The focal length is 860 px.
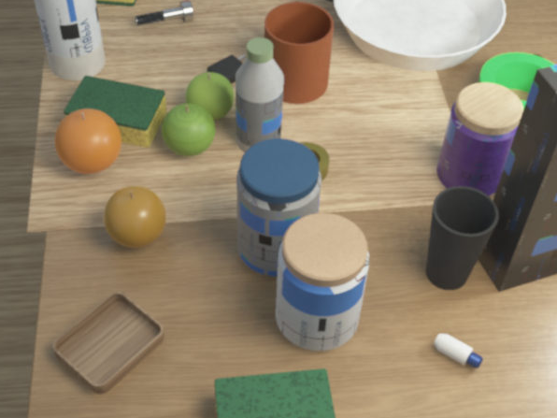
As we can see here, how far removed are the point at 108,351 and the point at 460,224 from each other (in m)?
0.400

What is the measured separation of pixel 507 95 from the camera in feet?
3.227

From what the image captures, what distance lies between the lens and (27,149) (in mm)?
2020

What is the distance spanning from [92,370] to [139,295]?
102 millimetres

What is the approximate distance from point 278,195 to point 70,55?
1.400 feet

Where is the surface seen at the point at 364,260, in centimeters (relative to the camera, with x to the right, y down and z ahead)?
(8.2, 4.9, 82.3)

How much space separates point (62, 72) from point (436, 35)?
52.6 cm

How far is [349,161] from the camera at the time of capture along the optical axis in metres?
1.079

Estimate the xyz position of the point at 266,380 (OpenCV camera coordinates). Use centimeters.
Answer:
(-1.1, 16.6, 83.8)

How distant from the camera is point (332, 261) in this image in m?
0.819

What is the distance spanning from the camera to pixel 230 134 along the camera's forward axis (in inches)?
43.46

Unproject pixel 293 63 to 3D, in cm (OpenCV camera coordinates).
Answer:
(1.9, -18.4, 109.0)

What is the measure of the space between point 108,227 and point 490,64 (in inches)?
21.20

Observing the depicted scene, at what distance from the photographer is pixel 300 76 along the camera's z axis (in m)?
1.106

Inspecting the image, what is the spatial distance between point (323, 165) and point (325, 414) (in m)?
0.339

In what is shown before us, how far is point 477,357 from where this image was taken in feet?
2.905

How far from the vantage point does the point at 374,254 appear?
0.987 meters

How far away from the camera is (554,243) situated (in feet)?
3.016
